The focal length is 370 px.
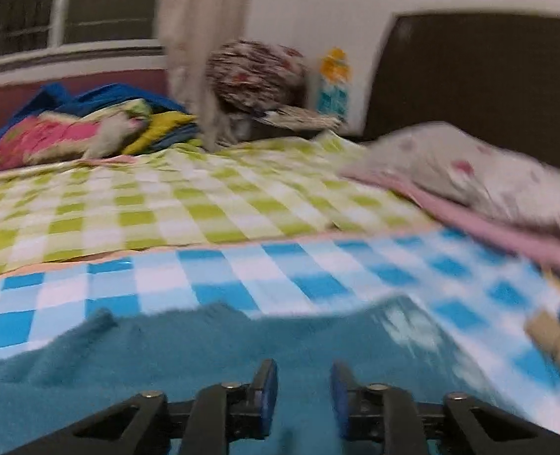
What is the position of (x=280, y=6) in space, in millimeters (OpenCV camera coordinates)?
(-19, -1366, 1973)

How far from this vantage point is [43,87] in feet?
4.56

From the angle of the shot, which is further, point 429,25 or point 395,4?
point 395,4

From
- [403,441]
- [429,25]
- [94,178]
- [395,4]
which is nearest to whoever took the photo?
[403,441]

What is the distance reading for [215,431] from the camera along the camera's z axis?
0.07m

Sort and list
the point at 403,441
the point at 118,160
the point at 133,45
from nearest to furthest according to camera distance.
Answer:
1. the point at 403,441
2. the point at 118,160
3. the point at 133,45

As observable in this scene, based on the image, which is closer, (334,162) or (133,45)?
(334,162)

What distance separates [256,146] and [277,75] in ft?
2.49

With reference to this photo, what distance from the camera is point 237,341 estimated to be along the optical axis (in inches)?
10.57

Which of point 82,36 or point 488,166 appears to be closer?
point 488,166

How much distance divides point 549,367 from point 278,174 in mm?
684

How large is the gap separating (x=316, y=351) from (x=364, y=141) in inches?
50.97

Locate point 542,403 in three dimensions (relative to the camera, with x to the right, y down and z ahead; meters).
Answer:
(0.212, 0.134, 0.217)

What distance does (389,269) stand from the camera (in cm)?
46.6

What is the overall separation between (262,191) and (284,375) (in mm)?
499

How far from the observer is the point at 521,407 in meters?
0.21

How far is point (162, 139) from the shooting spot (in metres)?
1.55

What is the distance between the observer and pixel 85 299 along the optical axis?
0.33 m

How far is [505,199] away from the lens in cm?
57.8

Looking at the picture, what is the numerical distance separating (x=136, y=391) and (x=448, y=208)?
2.099 feet

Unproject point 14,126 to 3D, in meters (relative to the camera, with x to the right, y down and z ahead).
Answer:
(-1.231, -0.523, 1.347)

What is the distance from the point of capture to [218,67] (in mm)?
1744

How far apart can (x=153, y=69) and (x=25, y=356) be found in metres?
1.93
